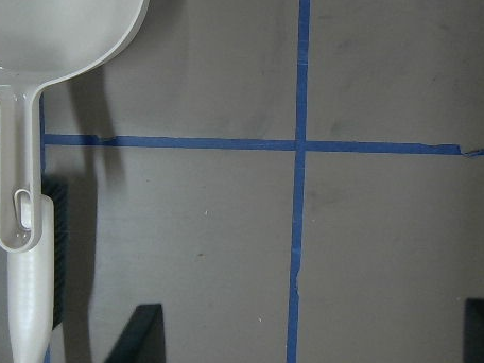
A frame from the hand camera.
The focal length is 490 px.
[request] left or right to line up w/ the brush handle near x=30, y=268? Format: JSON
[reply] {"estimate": "left"}
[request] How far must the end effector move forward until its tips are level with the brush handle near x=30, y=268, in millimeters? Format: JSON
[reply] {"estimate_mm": 240}
